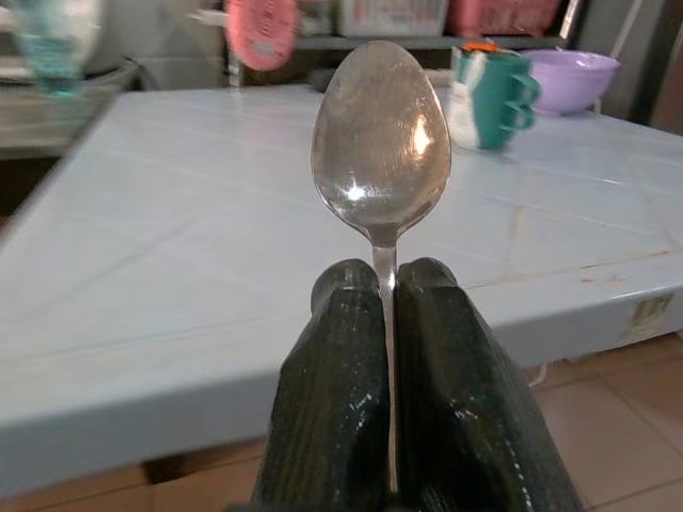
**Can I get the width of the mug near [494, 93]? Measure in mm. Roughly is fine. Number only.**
85

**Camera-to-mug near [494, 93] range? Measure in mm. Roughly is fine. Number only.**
425

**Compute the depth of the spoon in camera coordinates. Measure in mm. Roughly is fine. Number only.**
117

